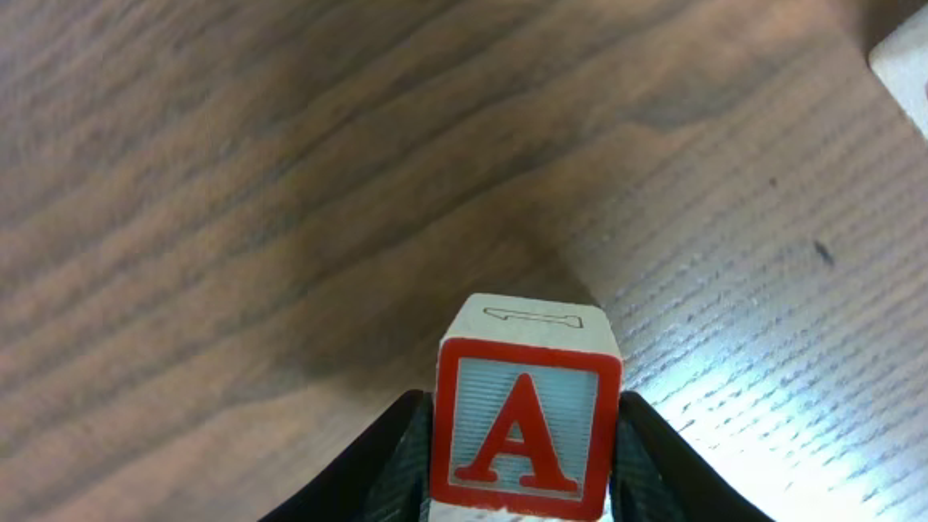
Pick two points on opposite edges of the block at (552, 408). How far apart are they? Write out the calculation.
Real size ≈ 2.9 cm
Opposite edges: (437, 396), (615, 416)
Apparent size = √((615 − 437)² + (416 − 396)²) = 179 px
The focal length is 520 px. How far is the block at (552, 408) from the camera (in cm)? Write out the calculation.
Depth = focal length × real size ÷ apparent size = 520 × 2.9 ÷ 179 = 8.4 cm
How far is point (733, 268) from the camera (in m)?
0.110
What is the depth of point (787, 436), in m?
0.113
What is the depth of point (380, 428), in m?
0.077
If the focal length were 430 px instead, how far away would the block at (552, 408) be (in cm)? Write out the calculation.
Depth = focal length × real size ÷ apparent size = 430 × 2.9 ÷ 179 = 7.0 cm
